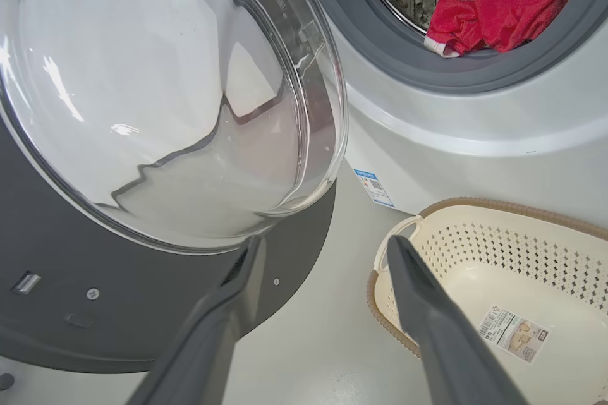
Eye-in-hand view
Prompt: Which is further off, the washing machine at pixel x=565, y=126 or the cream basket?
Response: the cream basket

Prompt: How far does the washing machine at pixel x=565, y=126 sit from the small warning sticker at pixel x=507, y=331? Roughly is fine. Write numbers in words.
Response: thirty centimetres

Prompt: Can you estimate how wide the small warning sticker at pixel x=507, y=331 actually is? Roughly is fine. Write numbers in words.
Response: six centimetres

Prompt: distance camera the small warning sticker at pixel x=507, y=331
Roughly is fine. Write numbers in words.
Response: forty-five centimetres

